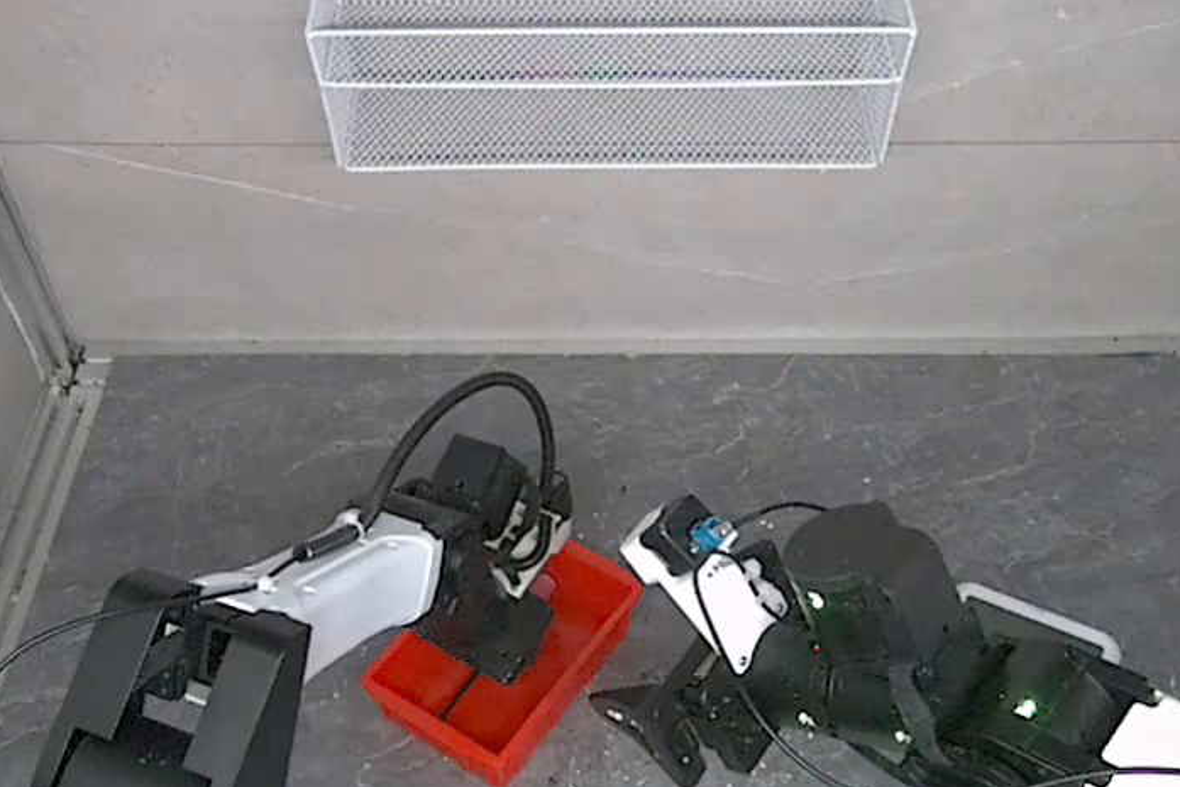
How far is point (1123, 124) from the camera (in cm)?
107.4
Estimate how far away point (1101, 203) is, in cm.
114.1
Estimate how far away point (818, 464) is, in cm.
115.0
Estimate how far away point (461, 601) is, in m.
0.771
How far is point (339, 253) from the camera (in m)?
1.177
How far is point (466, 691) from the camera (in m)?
0.985
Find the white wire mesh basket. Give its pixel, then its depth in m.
(403, 66), 0.907 m
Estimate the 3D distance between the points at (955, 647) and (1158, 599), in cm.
57.4
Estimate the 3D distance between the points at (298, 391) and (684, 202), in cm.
41.5
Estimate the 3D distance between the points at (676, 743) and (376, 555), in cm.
19.1
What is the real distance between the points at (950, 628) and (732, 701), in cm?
13.6
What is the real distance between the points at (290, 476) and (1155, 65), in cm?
83.1
